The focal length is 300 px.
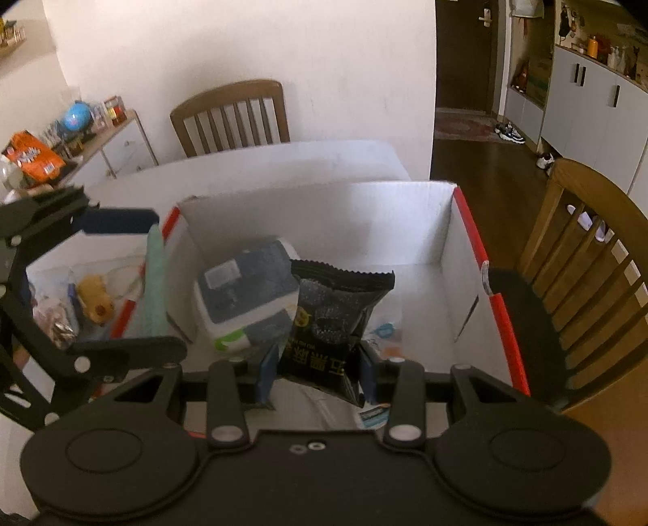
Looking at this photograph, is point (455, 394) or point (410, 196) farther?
point (410, 196)

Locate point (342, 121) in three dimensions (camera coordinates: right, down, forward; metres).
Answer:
(0.098, -0.640, 1.123)

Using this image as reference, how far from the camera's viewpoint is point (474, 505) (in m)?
0.033

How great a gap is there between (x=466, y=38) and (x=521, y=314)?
2.607 meters

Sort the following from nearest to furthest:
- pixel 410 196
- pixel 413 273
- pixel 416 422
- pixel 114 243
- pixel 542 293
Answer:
pixel 416 422 < pixel 410 196 < pixel 413 273 < pixel 114 243 < pixel 542 293

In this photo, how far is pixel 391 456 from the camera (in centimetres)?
4.9

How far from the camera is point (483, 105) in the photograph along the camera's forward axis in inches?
89.19

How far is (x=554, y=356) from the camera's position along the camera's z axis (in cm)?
51.0

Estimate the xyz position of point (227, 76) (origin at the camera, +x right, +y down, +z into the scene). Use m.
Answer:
(-0.355, -0.788, 0.957)

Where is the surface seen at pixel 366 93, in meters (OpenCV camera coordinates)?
(0.190, -0.723, 1.021)

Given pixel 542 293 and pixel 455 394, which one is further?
pixel 542 293

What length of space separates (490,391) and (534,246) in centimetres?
72.7

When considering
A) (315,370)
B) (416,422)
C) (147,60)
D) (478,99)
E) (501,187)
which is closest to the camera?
(416,422)

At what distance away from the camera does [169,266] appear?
261mm

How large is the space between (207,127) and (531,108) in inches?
94.41

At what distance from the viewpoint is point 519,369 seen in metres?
0.136

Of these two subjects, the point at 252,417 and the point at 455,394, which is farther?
the point at 252,417

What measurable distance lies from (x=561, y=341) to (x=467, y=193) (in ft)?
4.270

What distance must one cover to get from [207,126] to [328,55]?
0.559 meters

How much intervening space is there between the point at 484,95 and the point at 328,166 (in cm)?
279.0

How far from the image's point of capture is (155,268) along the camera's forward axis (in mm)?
155

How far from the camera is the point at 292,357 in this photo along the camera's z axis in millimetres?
136

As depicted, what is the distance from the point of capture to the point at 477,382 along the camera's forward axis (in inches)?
3.12
